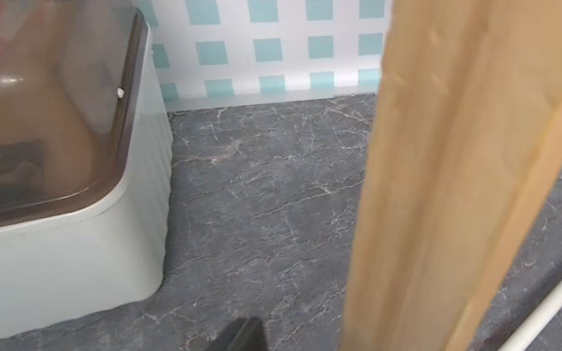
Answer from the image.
1. I want to know how far point (423, 177) is from the camera.
A) 5.0 inches
B) 10.1 inches
C) 2.4 inches
C
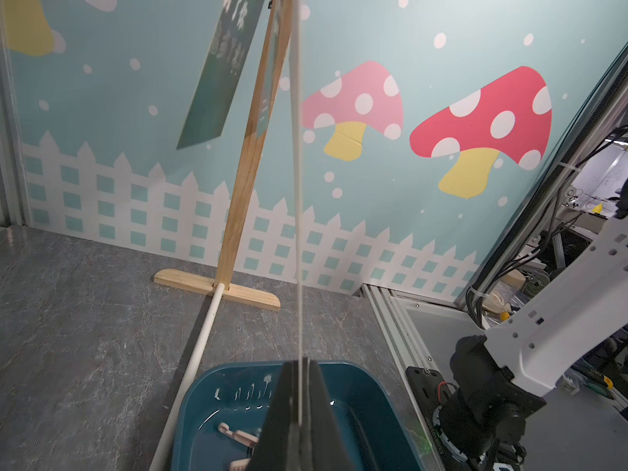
2. I want to know how far point (382, 20) is from the camera.
A) 26.1 inches
B) 16.1 inches
C) 42.1 inches
D) 10.0 inches
B
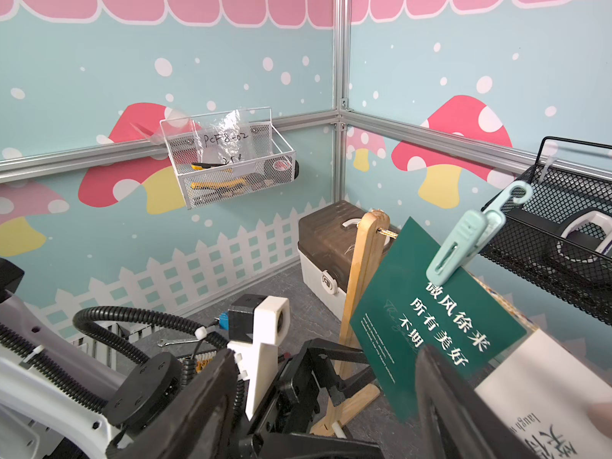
3. I want to know how far point (555, 159) is from the camera.
A) 15.0 inches
B) 31.5 inches
A
